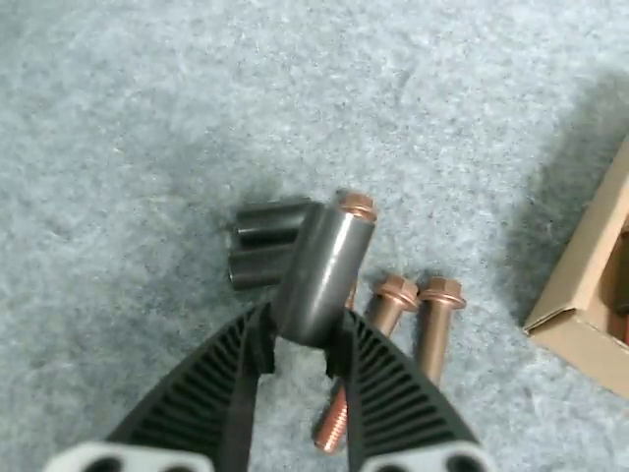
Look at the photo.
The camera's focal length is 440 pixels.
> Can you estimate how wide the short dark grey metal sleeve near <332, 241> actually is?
Something like 1.8 cm.
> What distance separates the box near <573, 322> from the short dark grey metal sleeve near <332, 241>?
Best guess: 9.4 cm.
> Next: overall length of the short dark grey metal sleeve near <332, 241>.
About 3.8 cm, I think.
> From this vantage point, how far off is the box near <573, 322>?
15.4 cm or so.
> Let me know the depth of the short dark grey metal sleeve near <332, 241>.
Roughly 12.0 cm from the viewpoint.
